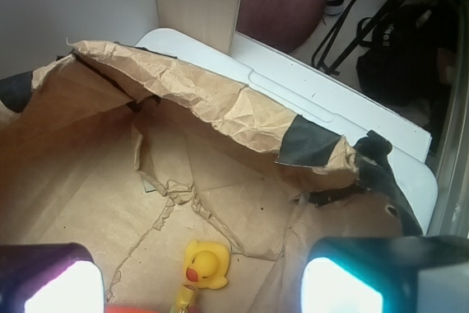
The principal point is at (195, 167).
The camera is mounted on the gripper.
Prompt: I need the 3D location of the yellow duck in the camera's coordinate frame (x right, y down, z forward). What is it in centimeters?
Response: (0.7, 6.1, 17.5)

